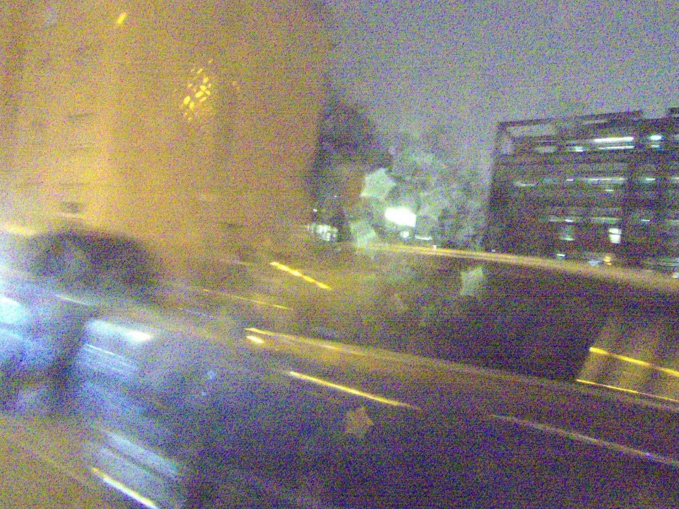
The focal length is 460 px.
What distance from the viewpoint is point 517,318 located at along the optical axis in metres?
1.76

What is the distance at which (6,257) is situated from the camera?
3892 mm

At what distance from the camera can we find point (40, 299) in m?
3.91

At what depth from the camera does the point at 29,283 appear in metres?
3.85

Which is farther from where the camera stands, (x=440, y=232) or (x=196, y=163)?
(x=440, y=232)

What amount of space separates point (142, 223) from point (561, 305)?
63.4 ft

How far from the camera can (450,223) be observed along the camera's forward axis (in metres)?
40.7

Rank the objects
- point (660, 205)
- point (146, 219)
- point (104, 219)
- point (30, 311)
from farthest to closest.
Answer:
point (660, 205) → point (146, 219) → point (104, 219) → point (30, 311)

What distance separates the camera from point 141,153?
18.6 meters

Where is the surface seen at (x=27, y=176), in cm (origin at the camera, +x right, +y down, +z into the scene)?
(-1455, -351, 2157)

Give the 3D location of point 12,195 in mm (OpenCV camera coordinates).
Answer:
(-15840, -2734, 22353)

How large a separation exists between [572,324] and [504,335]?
246 mm

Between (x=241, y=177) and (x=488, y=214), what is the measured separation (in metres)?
20.3

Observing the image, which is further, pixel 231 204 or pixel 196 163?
pixel 231 204

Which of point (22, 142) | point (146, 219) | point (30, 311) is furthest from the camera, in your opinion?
point (22, 142)

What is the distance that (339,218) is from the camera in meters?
29.5

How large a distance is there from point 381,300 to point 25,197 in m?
25.0

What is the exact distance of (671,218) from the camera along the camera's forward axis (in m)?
37.1

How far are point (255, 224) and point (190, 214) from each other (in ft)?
13.5

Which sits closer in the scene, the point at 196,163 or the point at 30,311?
the point at 30,311

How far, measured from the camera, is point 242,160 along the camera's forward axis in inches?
907

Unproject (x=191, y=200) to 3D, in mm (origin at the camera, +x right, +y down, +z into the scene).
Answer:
(-6644, -2340, 20702)

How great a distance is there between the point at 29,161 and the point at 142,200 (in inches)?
287
